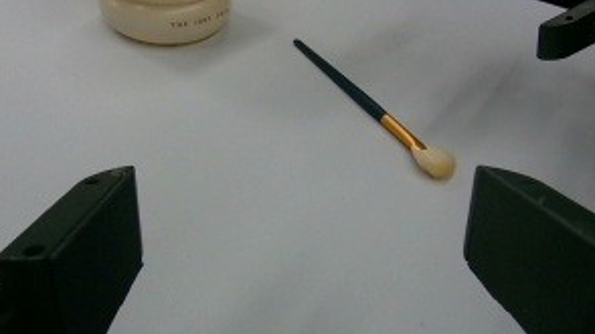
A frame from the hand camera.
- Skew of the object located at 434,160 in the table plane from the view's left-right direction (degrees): 36
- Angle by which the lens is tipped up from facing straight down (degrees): 46
